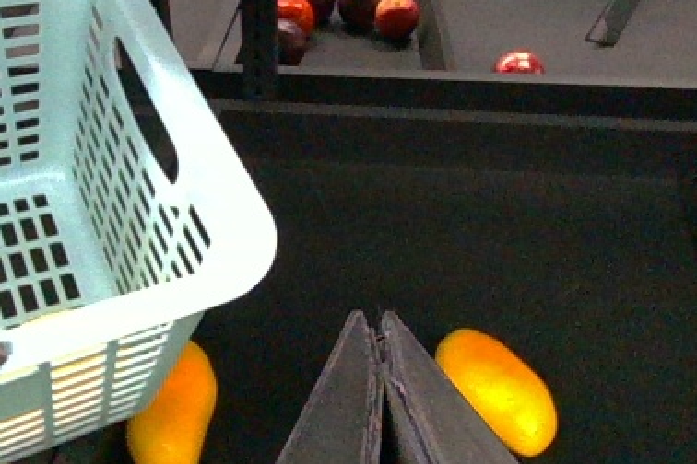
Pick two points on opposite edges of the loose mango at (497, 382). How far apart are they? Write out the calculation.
Actual size ≈ 11.2 cm
Edge pixels: (453, 331), (550, 443)
Size in the image = √((550 - 453)² + (443 - 331)²) = 148 px
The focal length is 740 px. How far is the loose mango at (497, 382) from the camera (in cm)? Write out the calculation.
Distance = focal length × actual size / size in the image = 740 × 11.2 / 148 = 56.0 cm
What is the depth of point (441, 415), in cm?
7.6
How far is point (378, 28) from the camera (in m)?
1.23
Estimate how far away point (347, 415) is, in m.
0.08
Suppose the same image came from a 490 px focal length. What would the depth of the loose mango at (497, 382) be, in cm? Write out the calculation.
Distance = focal length × actual size / size in the image = 490 × 11.2 / 148 = 37.1 cm
